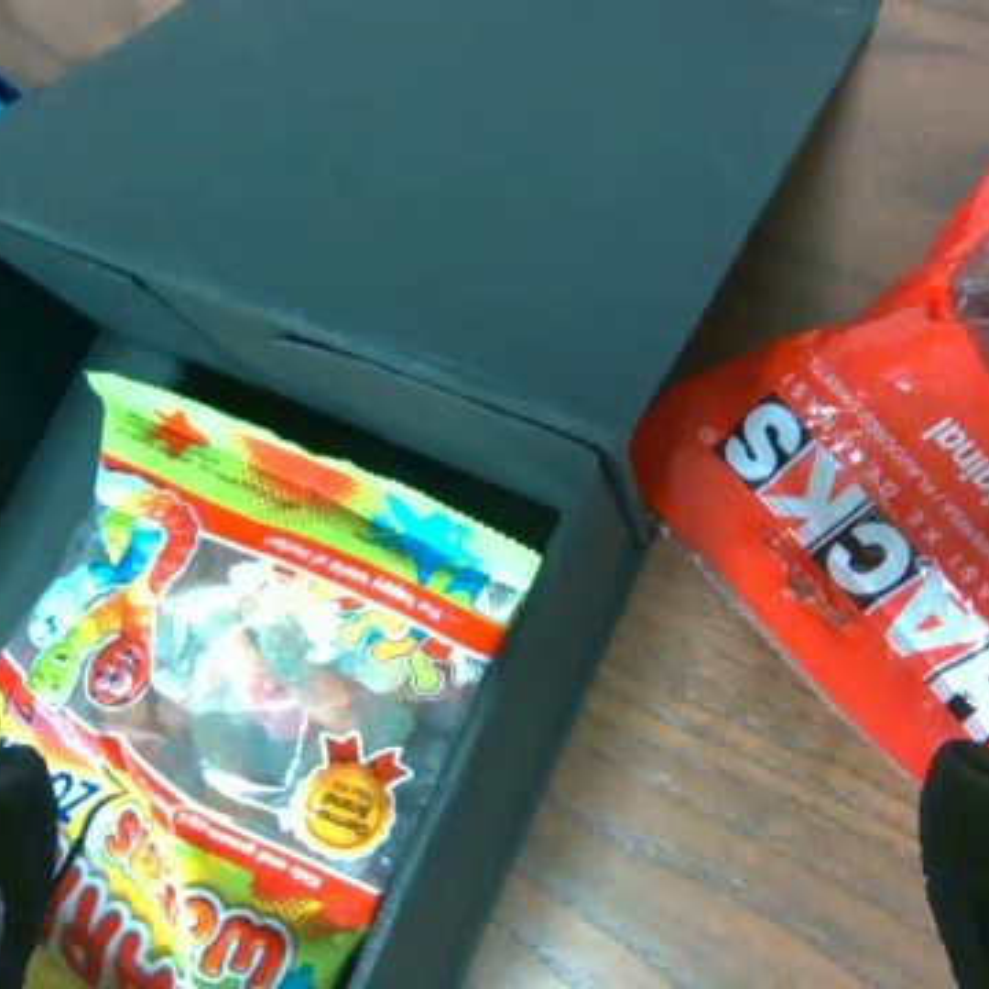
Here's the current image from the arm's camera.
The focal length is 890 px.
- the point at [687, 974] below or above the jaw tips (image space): below
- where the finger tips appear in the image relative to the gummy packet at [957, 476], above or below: below
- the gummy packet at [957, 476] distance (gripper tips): 146 millimetres
